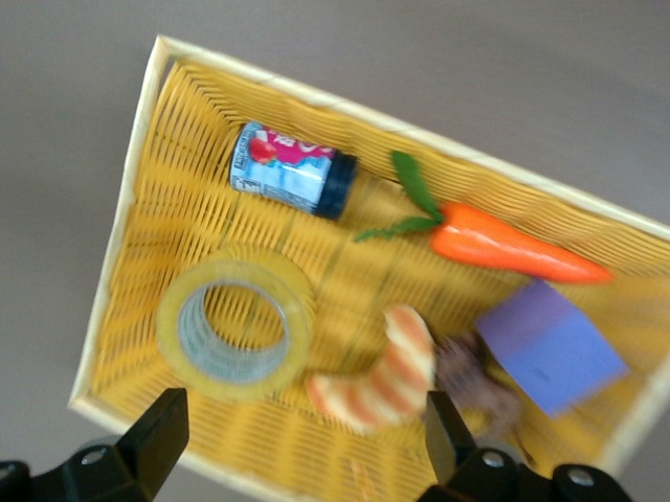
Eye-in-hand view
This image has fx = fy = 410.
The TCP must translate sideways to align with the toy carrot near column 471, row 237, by 104 millimetres to the right.
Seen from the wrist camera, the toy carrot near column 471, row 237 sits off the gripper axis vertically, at 56 millimetres up.
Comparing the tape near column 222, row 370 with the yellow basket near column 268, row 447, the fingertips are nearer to the tape.
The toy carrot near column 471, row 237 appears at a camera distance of 277 millimetres.
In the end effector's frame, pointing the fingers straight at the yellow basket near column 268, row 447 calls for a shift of 45 millimetres to the left and 120 millimetres down.
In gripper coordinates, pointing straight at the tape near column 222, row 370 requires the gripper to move down.
